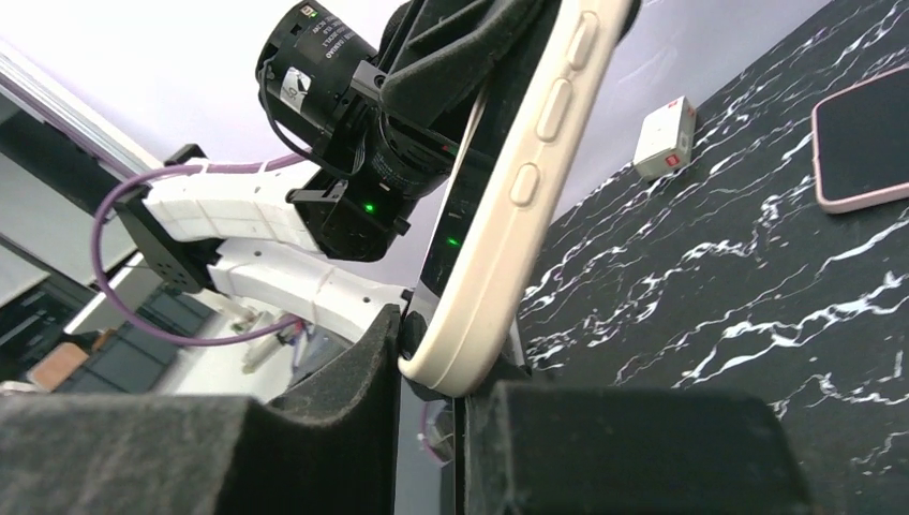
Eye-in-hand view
Question: my fingertips and the pink case seen at (876,201), less than 70 cm apart?
Answer: yes

Question: how far is the beige case seen at (449,365) off the gripper centerline, left or right?
Answer: 0.6 cm right, roughly.

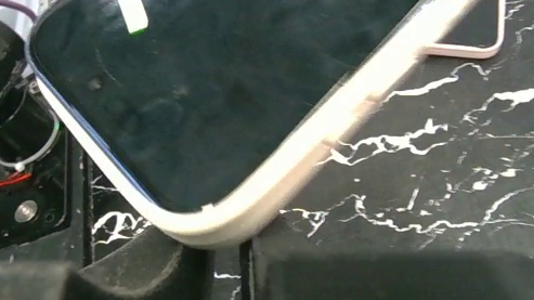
Question: my fingertips and the beige case seen at (215,227), less than 10 cm apart?
Answer: yes

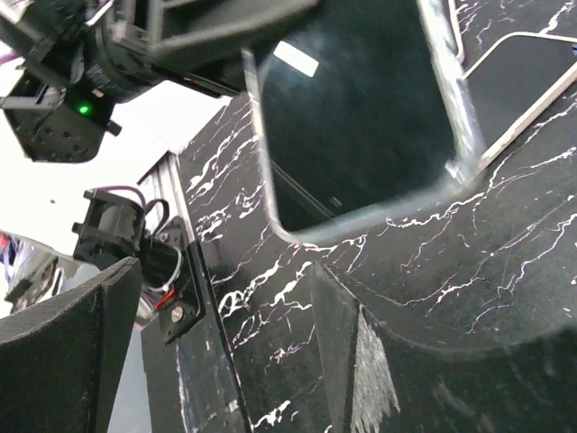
Question: my fingertips and the phone seen at (531,65), less than 10 cm apart?
Answer: no

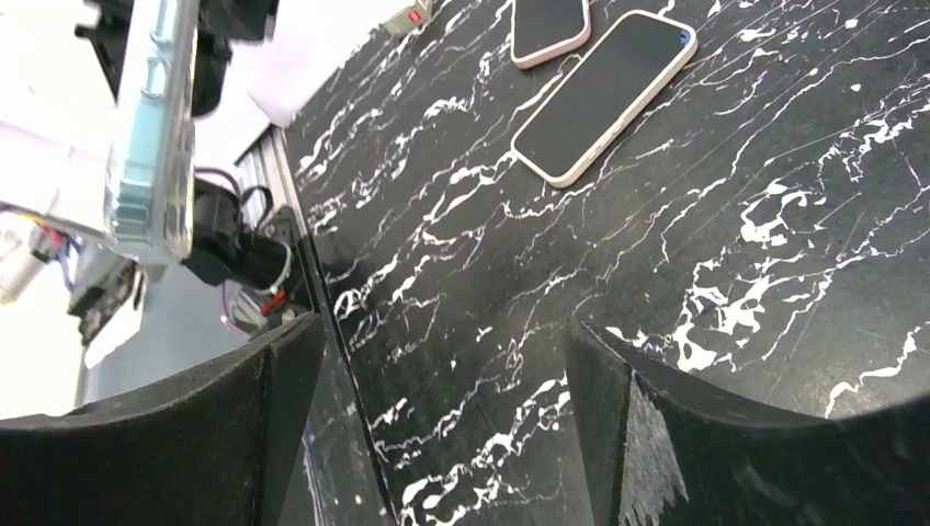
Question: my fingertips and the phone case seen at (559,181), less than 9.8 cm apart?
Answer: no

